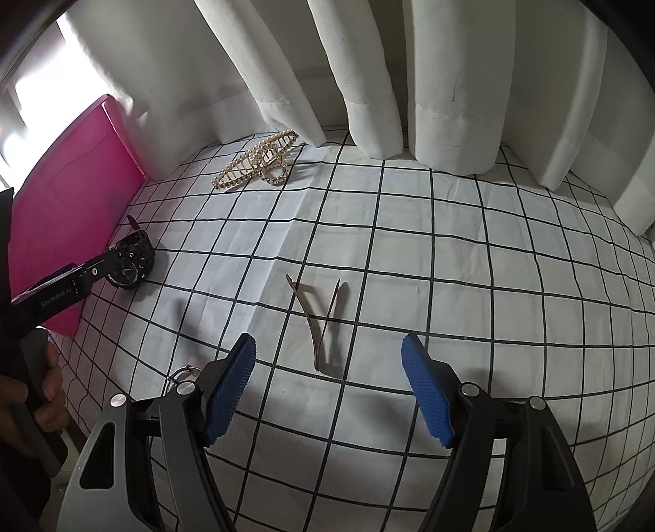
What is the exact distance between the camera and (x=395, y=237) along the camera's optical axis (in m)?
0.184

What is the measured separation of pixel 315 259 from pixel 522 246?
170 millimetres

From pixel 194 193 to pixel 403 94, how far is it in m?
0.259

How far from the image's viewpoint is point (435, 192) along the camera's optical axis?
199mm

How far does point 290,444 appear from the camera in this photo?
13.1 centimetres

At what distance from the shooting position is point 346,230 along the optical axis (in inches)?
7.71

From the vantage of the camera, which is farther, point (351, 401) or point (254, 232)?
point (254, 232)

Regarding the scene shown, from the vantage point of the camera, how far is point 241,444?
0.134 meters

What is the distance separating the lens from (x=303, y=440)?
0.131m

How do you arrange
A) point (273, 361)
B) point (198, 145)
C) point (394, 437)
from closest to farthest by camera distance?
point (394, 437) < point (273, 361) < point (198, 145)

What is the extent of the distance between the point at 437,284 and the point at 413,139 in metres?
0.141

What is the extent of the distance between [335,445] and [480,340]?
11.2cm

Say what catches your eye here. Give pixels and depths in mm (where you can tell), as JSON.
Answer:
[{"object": "thin brown hair clip", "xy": [315, 333], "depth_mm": 162}, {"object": "checked cloth", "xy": [450, 266], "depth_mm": 166}, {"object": "silver ring", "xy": [184, 375]}]

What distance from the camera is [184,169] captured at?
0.306 metres

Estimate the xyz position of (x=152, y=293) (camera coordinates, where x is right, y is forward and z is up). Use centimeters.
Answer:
(-17.7, 20.7, -1.5)

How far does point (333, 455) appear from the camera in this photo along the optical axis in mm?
124

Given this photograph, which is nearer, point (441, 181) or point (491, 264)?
point (491, 264)

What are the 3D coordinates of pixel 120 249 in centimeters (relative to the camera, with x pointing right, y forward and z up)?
(-20.1, 18.1, 2.8)
